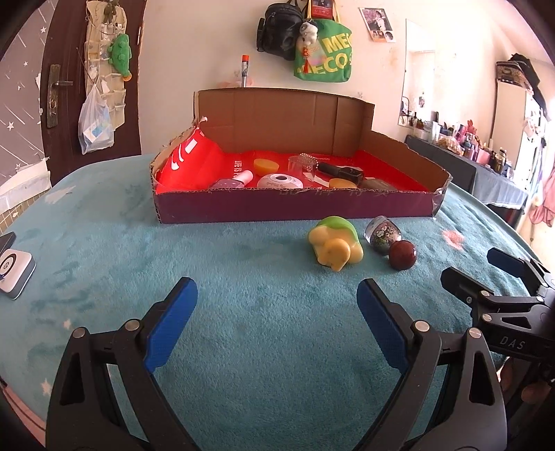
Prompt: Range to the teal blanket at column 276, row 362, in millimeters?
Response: 98mm

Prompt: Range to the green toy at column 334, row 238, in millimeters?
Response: 155mm

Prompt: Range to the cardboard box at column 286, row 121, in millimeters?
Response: 399mm

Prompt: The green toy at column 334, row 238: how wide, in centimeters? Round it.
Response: 4cm

